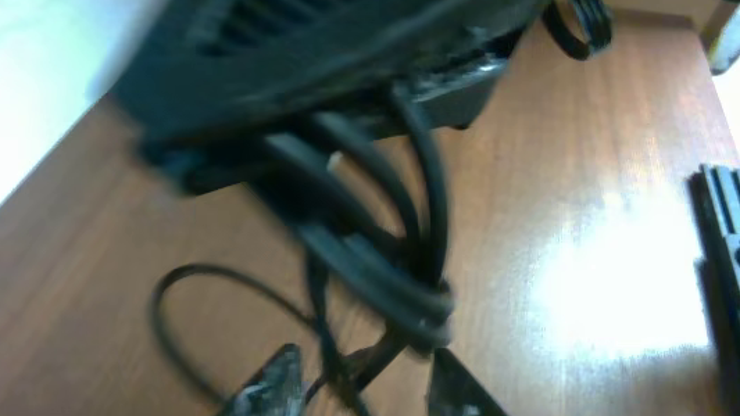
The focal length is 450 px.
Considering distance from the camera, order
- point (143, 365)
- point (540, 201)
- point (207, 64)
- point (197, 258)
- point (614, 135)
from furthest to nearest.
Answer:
point (614, 135)
point (540, 201)
point (197, 258)
point (143, 365)
point (207, 64)

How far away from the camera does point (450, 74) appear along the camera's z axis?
9.7 cm

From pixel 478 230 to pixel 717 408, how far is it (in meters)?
0.242

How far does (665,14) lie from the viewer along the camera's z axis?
706 mm

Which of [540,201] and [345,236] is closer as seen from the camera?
[345,236]

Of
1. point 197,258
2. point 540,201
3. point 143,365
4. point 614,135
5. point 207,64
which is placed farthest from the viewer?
point 614,135

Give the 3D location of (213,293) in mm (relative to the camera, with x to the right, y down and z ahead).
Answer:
(-148, 81, 427)

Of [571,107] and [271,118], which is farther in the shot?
[571,107]

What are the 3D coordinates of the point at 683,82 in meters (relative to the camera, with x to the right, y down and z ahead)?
(0.427, -0.171, 0.604)

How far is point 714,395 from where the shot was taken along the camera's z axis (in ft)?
1.183

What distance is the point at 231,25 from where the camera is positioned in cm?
7.4

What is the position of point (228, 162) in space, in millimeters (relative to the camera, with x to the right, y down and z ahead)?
(-24, -8, 76)

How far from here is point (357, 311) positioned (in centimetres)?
41.3

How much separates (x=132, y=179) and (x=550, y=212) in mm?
467

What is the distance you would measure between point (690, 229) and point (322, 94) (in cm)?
51.3

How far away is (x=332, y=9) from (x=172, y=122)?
0.103ft

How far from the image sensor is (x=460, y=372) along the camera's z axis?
7.9cm

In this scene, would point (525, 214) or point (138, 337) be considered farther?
point (525, 214)

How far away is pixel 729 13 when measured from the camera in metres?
0.672

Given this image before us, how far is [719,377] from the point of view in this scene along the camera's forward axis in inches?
14.52

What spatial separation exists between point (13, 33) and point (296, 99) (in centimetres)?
58.1

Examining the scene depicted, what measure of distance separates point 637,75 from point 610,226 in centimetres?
28.0

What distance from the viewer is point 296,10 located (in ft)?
0.245
